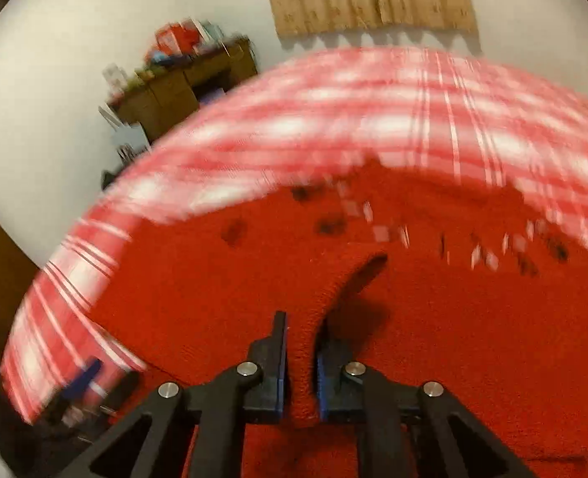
<question>Am I right that pixel (468, 180) is closer to the camera than pixel (455, 96), or not? Return a boolean.</question>
<answer>true</answer>
<question>So how much further back is pixel (403, 201) than pixel (203, 392), then? (in cm) Round it. Tell me briefly.</question>
<answer>Pixel (403, 201) is 14 cm farther back.</answer>
<question>For the log: distance between pixel (125, 181) and pixel (468, 180)? (in cm) Round it. Tell me briefly.</question>
<answer>It comes to 55 cm.</answer>
